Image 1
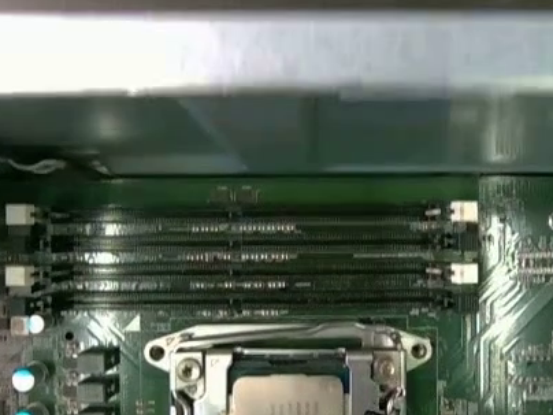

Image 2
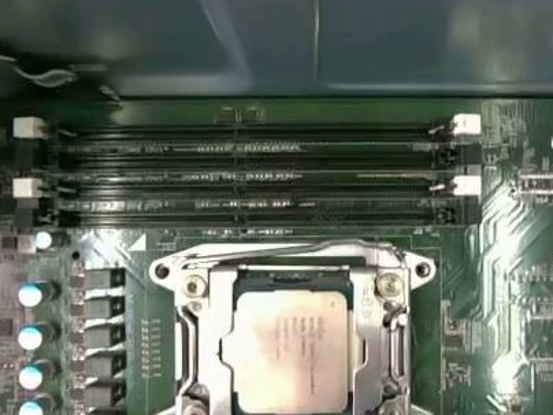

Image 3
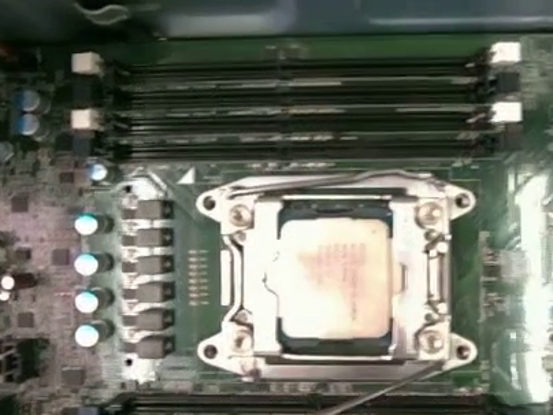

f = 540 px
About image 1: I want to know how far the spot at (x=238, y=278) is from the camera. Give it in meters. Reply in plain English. Looks like 0.196 meters.
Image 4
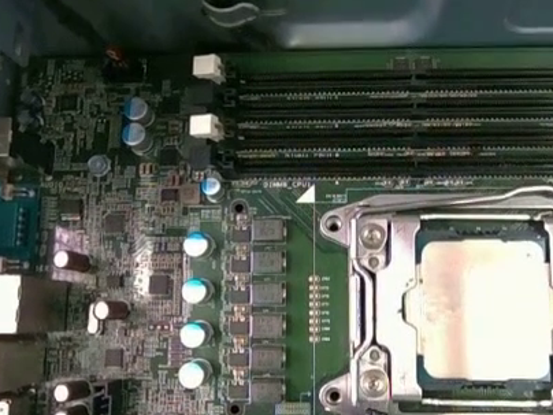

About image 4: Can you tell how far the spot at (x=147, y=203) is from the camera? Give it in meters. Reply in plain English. The spot at (x=147, y=203) sits about 0.192 meters away.
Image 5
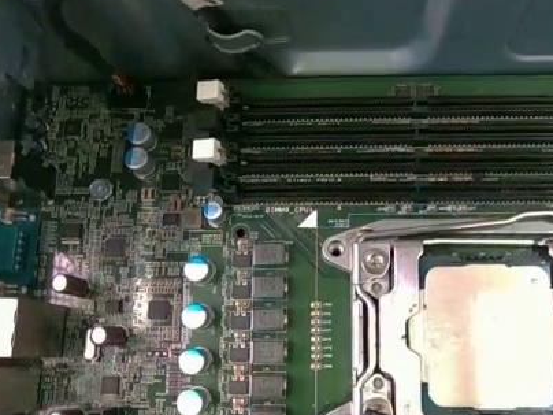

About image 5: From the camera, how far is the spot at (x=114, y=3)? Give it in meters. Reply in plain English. It's about 0.163 meters away.
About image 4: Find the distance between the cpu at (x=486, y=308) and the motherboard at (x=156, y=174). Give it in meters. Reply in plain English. About 0.119 meters, straight-line.
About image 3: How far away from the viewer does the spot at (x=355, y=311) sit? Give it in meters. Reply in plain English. 0.193 meters or so.
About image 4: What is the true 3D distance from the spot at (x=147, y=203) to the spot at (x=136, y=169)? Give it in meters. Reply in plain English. Roughly 0.013 meters.
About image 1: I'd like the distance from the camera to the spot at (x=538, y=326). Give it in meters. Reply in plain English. About 0.190 meters.
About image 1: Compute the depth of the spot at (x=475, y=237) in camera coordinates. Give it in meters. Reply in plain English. About 0.178 meters from the camera.
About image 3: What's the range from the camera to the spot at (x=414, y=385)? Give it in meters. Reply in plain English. Estimated at 0.195 meters.
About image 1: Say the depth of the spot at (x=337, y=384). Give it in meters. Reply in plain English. Roughly 0.185 meters.
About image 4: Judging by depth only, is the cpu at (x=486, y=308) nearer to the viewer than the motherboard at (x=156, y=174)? yes
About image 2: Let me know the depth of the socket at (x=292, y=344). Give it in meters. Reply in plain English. It's about 0.188 meters away.
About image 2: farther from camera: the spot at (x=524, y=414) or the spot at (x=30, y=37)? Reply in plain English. The spot at (x=524, y=414) lies farther out.
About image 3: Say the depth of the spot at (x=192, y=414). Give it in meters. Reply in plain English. Looks like 0.204 meters.
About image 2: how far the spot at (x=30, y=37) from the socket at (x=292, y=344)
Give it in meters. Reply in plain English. Around 0.124 meters, point to point.
